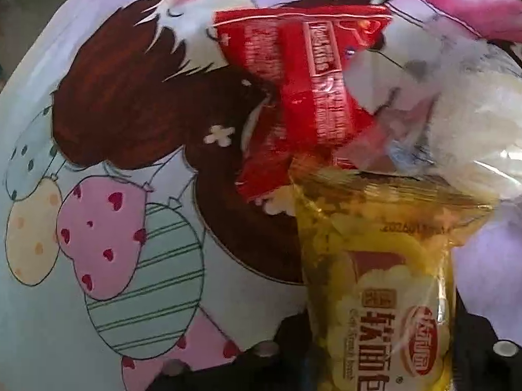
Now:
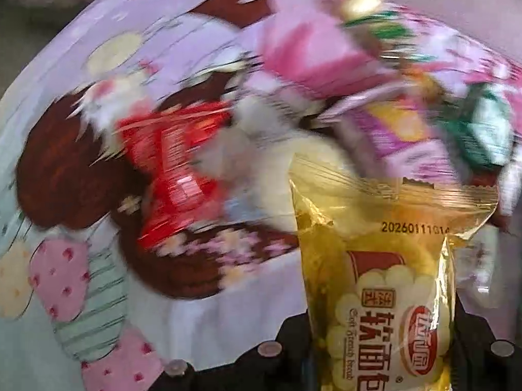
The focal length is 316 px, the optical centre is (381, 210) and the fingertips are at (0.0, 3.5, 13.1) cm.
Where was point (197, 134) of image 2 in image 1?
[348, 37]
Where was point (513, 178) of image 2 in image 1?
out of view
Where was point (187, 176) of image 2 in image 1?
[337, 91]
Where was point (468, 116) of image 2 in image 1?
out of view
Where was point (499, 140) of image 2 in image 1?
out of view
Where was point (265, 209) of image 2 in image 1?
[451, 162]
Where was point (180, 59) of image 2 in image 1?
out of view
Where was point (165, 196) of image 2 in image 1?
[294, 118]
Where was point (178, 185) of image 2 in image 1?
[324, 103]
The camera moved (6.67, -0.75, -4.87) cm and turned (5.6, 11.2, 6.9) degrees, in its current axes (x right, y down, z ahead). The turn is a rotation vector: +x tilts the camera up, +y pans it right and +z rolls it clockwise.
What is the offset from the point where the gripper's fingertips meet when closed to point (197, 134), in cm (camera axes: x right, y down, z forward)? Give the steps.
Match in image 1: (348, 37)
Lens distortion: too large to triangulate
Estimated depth ≈ 15.3 cm
Right of the camera ≈ -10.4 cm
Down from the camera ≈ -4.3 cm
From the fingertips = (right, down, depth) − fingertips = (-10.4, -4.3, 15.3) − (0.0, 3.5, 13.1) = (-10.4, -7.8, 2.2) cm
If I closed now, would that point be between the fingertips? no
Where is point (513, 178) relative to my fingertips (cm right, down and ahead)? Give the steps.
Match in image 1: out of view, so can't triangulate
Estimated depth ≈ 22.8 cm
Right of the camera ≈ 10.1 cm
Down from the camera ≈ -2.5 cm
From the fingertips = (right, down, depth) − fingertips = (10.1, -2.5, 22.8) − (0.0, 3.5, 13.1) = (10.1, -6.0, 9.7) cm
If I closed now, would that point be between the fingertips? no
